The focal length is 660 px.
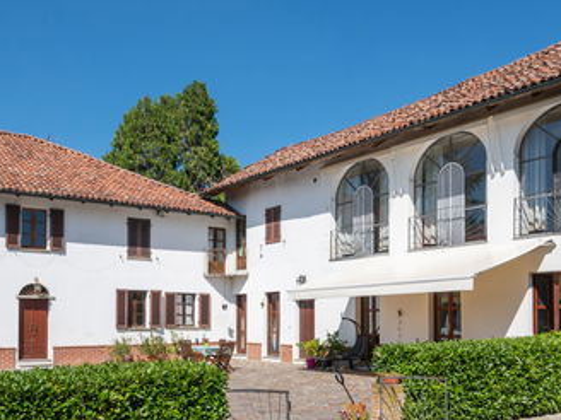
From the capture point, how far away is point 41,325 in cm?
2135

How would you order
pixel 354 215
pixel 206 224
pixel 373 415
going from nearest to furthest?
pixel 373 415, pixel 354 215, pixel 206 224

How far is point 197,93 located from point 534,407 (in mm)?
29454

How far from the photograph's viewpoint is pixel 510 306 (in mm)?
15571

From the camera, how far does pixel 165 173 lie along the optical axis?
119 ft

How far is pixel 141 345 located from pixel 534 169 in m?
13.6

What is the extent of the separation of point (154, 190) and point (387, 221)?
993 centimetres

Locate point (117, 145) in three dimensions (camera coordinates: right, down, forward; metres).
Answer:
(-9.49, -3.71, 37.44)

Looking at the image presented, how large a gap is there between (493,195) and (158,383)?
459 inches

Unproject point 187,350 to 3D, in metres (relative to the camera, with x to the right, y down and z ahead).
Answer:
(-3.10, 4.66, 21.46)

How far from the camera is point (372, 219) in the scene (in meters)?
20.2

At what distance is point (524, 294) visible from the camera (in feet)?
50.2

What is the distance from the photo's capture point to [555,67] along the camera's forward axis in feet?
49.3

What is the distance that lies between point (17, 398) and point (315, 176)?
17.1 m

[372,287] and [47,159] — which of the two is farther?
[47,159]

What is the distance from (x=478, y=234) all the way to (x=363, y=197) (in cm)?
464

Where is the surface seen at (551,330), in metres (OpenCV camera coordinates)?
(5.93, 2.66, 14.89)

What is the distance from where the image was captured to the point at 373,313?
20.2 m

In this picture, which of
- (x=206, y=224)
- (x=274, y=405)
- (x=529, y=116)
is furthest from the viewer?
(x=206, y=224)

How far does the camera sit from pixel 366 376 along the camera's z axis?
56.8 feet

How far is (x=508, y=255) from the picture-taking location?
1478cm

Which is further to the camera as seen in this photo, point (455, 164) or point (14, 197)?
point (14, 197)

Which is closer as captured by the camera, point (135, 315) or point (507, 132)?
point (507, 132)
